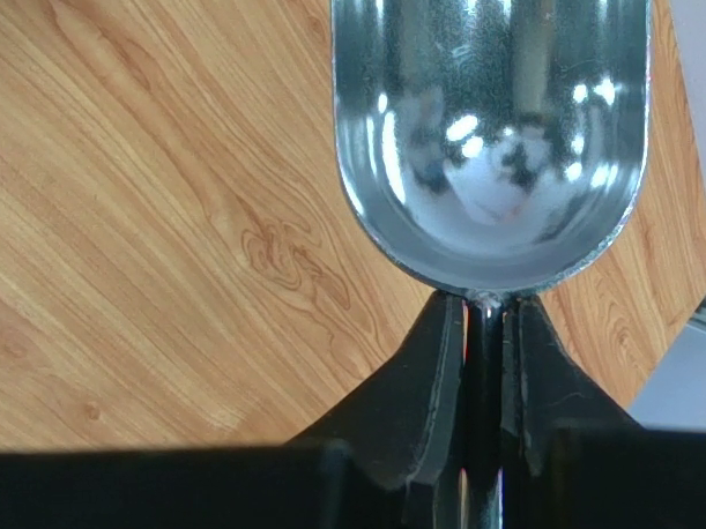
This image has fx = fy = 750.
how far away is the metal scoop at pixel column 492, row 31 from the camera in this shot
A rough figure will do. Approximately 0.11 m
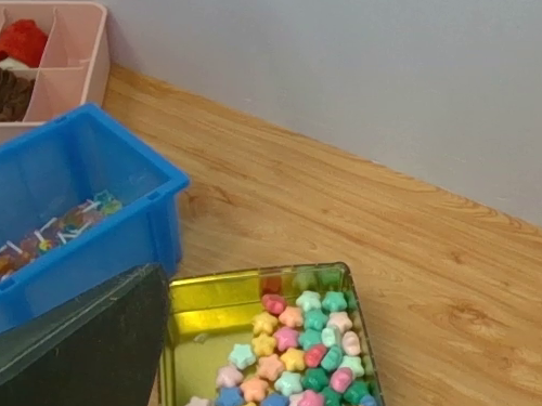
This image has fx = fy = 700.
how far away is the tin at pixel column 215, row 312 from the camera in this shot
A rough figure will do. Approximately 0.66 m
